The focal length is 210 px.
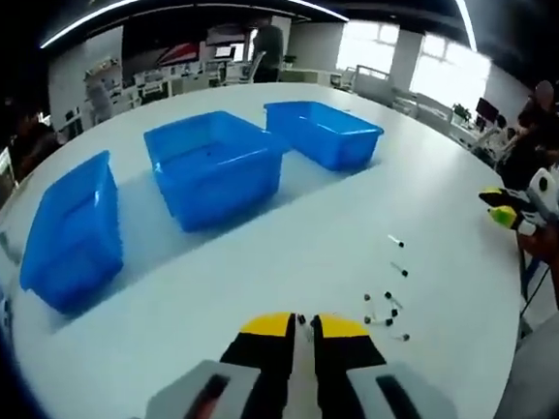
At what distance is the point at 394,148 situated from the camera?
0.366 meters

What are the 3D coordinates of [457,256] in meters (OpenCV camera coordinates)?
(0.198, 0.050, 0.158)

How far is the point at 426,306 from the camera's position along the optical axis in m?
0.121

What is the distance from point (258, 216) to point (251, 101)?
0.501 metres

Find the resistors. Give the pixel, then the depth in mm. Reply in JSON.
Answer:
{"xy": [393, 312], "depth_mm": 119}

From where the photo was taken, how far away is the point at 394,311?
0.119 m

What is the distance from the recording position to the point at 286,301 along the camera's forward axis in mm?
129

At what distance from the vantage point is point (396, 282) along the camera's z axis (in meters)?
0.140

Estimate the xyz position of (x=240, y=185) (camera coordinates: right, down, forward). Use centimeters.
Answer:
(-3.4, -2.1, 17.3)

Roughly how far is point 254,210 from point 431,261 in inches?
7.24

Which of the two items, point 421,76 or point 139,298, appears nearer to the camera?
point 139,298

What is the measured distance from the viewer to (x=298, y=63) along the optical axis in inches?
187.87

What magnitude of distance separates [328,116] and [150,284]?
0.372 m

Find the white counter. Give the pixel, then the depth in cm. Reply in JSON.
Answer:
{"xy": [313, 252], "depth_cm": 16.2}

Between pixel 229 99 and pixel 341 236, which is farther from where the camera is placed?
pixel 229 99

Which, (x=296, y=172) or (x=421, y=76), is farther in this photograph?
(x=421, y=76)

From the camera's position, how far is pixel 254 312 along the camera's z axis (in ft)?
0.400

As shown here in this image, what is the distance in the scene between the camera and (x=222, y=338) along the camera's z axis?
0.348 feet

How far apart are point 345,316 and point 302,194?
0.441 feet
